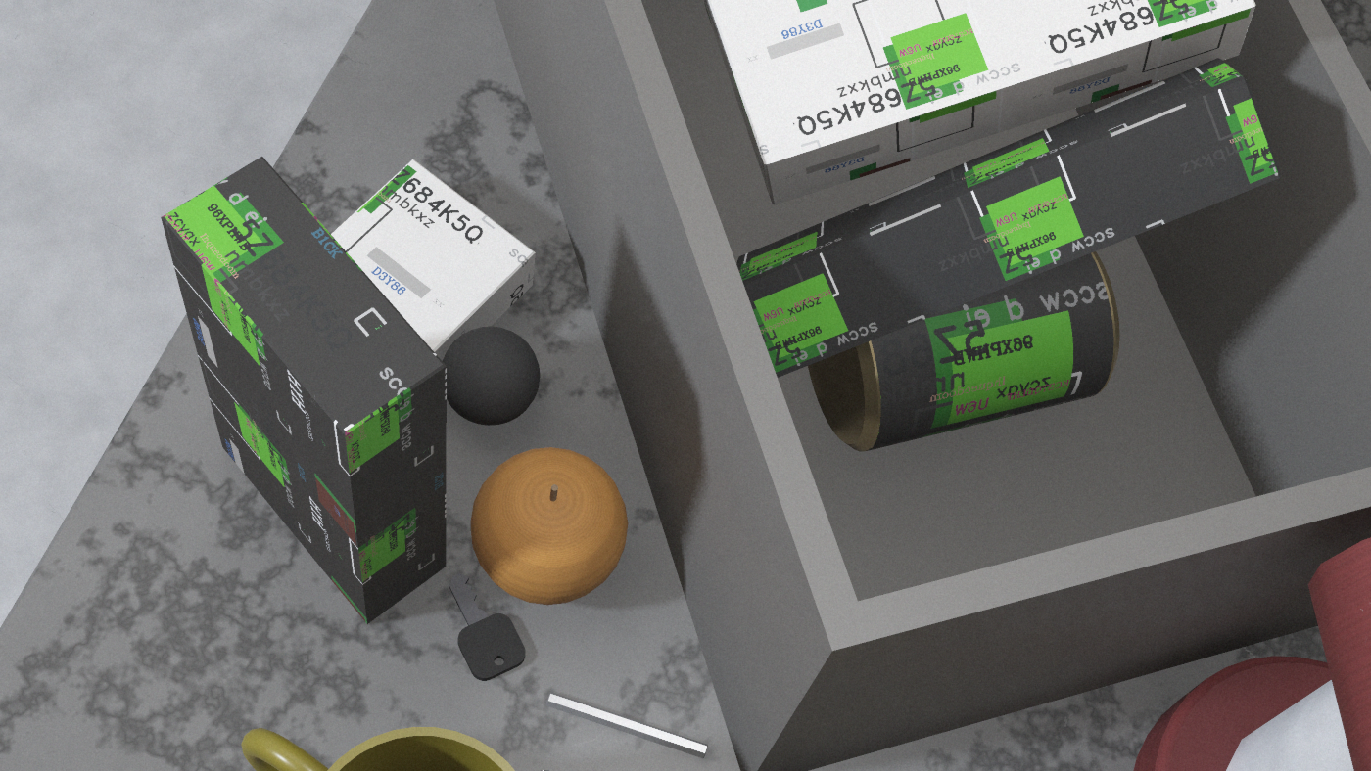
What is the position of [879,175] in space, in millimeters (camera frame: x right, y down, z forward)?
(87, -94, 810)

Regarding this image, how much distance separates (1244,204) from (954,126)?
0.151m

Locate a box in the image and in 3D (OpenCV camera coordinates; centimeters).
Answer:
(316,385), at (-11.1, 0.0, 54.1)

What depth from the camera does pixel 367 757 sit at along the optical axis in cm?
60.1

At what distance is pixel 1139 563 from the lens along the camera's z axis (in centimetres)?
55.6

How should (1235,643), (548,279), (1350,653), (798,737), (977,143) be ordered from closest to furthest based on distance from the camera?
(1350,653)
(798,737)
(1235,643)
(548,279)
(977,143)

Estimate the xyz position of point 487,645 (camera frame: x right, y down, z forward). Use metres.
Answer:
(-0.076, 0.100, 0.692)

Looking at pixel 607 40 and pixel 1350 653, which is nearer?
pixel 1350 653

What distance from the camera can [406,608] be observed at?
698 millimetres

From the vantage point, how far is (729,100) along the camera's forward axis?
2.684 feet

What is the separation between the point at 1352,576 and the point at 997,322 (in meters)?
0.188

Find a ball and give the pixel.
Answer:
[491, 376]

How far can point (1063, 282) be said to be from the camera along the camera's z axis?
2.325ft

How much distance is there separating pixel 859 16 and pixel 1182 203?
130 millimetres

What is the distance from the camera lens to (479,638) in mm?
693

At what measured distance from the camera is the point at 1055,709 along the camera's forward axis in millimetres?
712

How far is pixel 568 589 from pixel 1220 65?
0.303 m

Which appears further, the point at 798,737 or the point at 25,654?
the point at 25,654

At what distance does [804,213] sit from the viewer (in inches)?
31.34
